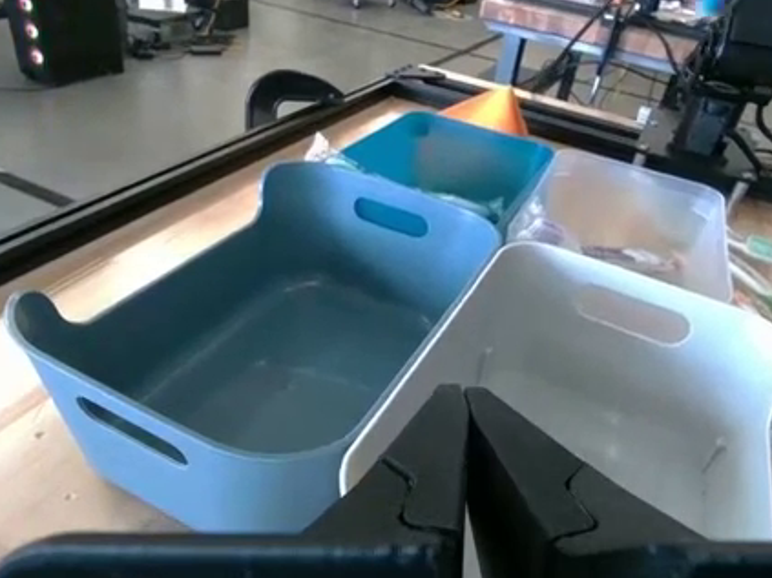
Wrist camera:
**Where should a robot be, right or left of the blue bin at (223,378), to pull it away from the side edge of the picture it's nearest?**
right

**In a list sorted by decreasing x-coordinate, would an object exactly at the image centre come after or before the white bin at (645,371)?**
after

